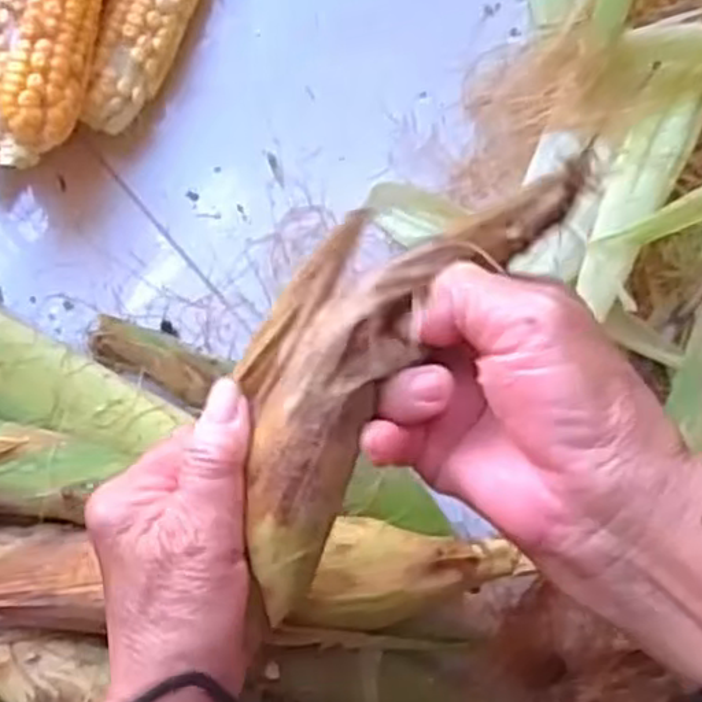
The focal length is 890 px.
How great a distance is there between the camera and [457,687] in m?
0.446

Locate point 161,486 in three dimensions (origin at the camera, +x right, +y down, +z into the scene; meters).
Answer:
(-0.067, 0.047, 0.302)

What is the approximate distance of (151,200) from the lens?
19.17 inches

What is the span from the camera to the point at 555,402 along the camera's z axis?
26.8 cm

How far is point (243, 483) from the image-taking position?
0.984 ft

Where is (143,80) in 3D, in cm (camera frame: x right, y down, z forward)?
(-10.8, -13.8, 46.4)

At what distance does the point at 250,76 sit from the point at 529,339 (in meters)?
0.290

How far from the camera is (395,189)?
1.637 ft

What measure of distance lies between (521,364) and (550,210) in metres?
0.057

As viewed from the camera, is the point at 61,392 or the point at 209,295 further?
the point at 209,295

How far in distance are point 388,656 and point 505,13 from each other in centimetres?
35.3

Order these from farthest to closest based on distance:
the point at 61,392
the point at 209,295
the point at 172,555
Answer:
the point at 209,295, the point at 61,392, the point at 172,555

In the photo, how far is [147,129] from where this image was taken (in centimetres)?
49.0

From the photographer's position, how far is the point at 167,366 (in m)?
0.446

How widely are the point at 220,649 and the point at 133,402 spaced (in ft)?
0.556

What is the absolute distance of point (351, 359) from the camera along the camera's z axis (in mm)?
290

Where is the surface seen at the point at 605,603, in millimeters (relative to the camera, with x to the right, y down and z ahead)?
(78, 79, 280)

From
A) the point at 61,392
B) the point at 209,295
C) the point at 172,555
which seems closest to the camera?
the point at 172,555

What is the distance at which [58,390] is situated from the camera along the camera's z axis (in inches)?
16.23

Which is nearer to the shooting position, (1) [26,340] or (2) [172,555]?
(2) [172,555]

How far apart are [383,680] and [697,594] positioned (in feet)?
0.685

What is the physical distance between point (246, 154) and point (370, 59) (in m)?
0.087

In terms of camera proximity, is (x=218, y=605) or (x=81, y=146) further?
(x=81, y=146)
